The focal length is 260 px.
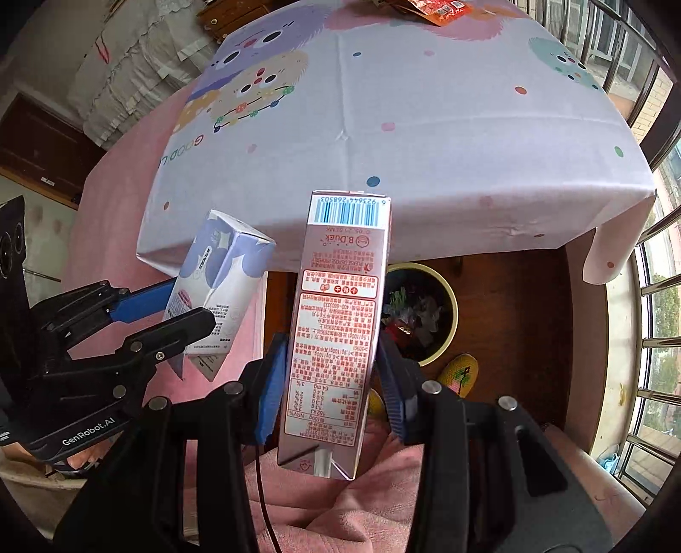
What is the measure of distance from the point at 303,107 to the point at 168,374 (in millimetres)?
522

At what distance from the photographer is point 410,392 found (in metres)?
0.078

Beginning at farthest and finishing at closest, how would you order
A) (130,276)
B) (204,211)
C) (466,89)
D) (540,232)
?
(130,276) → (204,211) → (540,232) → (466,89)

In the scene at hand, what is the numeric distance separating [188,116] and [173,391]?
531mm

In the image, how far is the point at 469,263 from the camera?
2.506ft

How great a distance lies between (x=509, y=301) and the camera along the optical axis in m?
0.693

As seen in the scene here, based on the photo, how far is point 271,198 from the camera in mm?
233

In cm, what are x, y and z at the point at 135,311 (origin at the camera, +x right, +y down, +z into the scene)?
(-14.0, 3.1, 14.2)

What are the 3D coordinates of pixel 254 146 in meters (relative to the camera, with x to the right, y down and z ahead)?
(-0.092, -0.135, 0.263)

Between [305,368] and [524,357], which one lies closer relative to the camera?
[305,368]

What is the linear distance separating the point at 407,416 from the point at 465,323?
2.529ft

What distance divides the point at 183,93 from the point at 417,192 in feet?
3.661

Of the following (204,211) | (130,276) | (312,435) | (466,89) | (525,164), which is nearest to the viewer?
(312,435)

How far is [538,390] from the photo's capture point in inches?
23.24

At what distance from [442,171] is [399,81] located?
0.125 m

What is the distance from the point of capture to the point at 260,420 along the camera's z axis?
0.071m

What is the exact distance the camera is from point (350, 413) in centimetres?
10.5

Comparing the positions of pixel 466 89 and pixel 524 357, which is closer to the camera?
pixel 466 89

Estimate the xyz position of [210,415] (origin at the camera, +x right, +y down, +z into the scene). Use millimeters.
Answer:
(-37, 44, 63)

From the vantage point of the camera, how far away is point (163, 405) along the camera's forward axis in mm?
64

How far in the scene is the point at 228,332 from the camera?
0.155 meters

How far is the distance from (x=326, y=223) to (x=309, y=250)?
0.051 ft

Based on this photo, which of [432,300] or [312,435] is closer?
[312,435]
